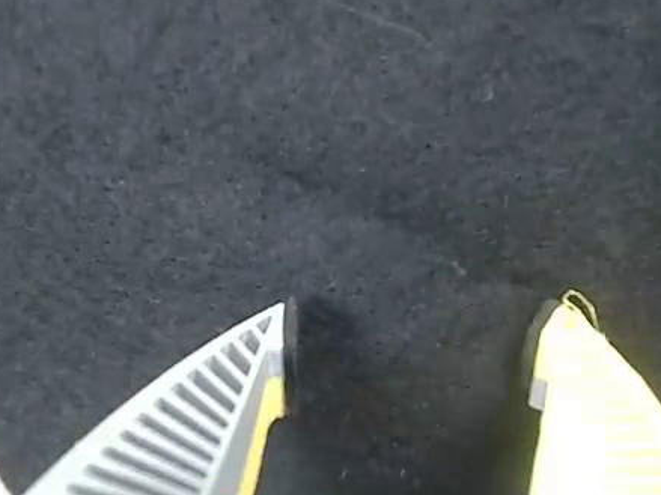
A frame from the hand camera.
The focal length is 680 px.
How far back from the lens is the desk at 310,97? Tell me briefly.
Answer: From the viewpoint of this photo, the desk at 310,97 is 11.7 centimetres away.
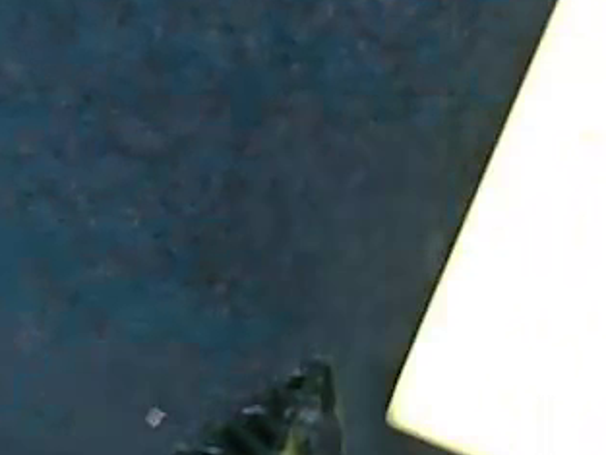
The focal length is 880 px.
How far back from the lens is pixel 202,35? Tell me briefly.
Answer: From the viewpoint of this photo, pixel 202,35 is 11.6 centimetres away.
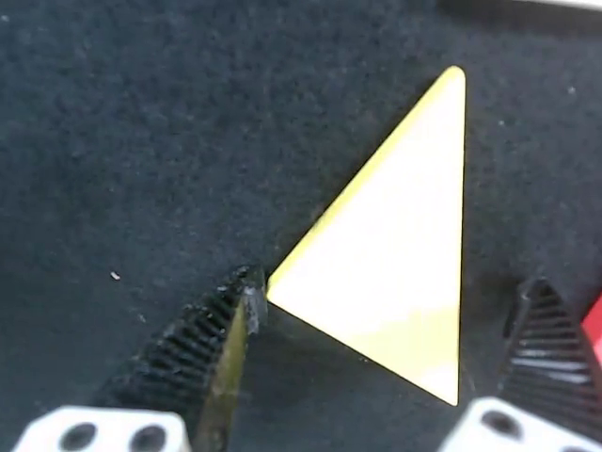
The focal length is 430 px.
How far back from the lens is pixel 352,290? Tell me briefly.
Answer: From the viewpoint of this photo, pixel 352,290 is 12.6 centimetres away.
